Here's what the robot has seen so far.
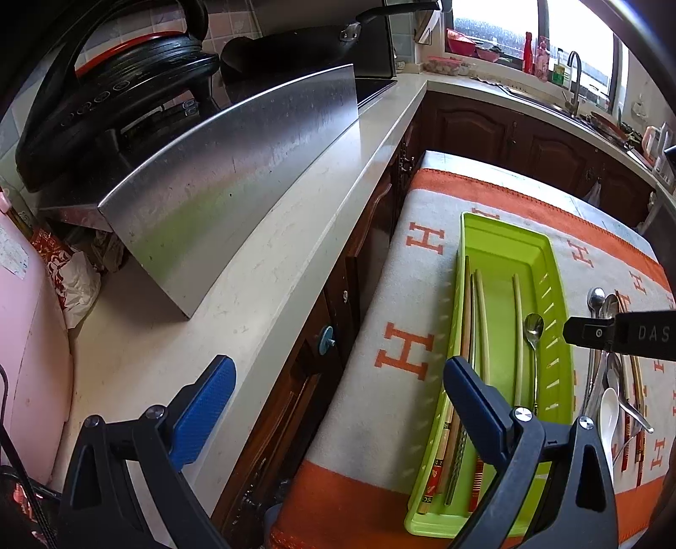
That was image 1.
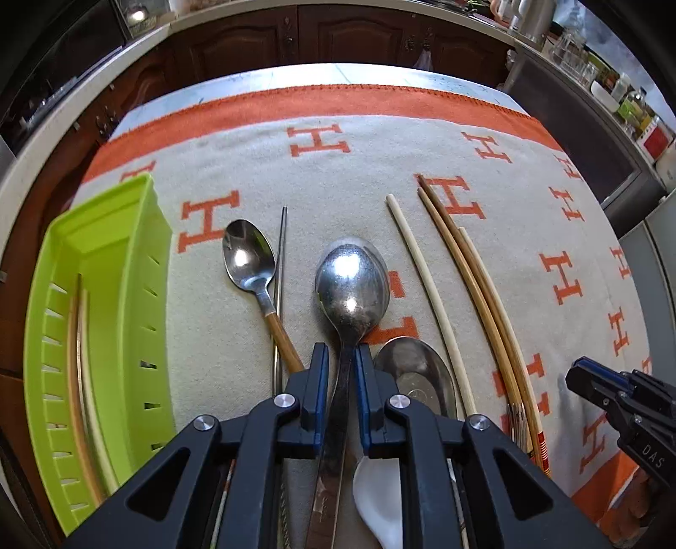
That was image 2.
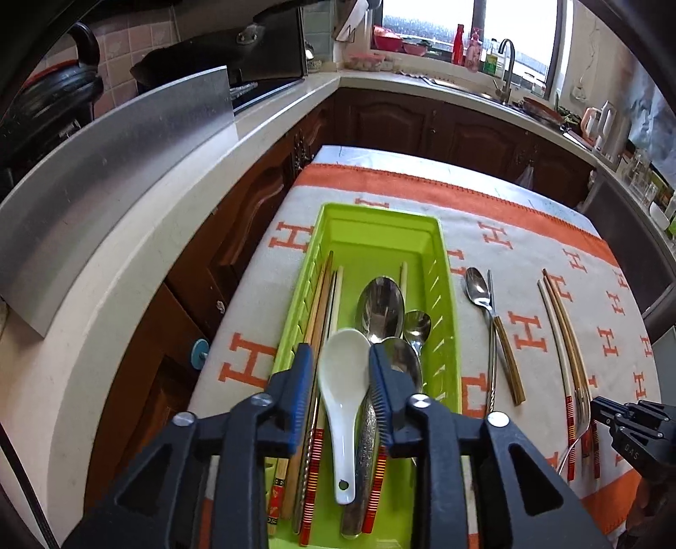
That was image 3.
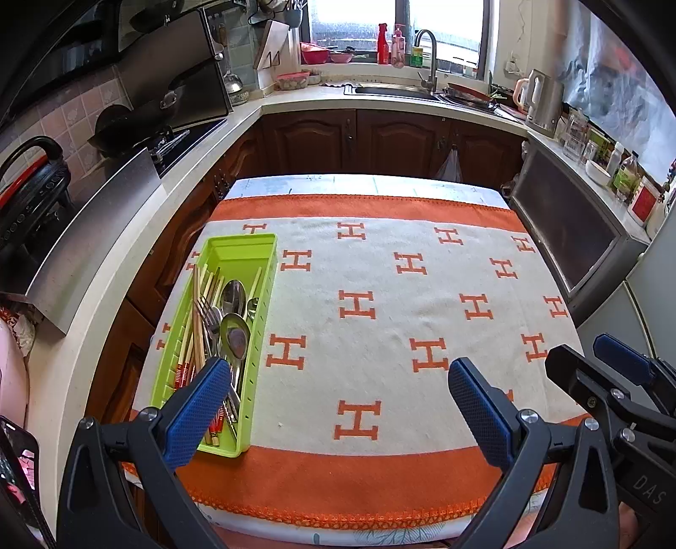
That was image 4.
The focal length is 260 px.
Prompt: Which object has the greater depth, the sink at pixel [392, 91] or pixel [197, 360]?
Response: sink at pixel [392, 91]

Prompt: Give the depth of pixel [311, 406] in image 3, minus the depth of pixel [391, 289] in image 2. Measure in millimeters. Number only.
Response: 26

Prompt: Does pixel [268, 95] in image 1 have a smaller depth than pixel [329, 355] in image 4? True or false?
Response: true

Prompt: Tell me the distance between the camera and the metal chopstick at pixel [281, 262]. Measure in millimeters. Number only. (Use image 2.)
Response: 146

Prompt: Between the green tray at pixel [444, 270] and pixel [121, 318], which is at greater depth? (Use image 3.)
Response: green tray at pixel [444, 270]

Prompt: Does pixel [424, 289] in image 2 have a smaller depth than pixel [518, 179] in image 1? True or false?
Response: true

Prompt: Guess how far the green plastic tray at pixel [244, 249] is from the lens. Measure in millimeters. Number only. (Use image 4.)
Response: 387

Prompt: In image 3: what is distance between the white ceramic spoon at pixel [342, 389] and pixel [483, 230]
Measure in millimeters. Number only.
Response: 281

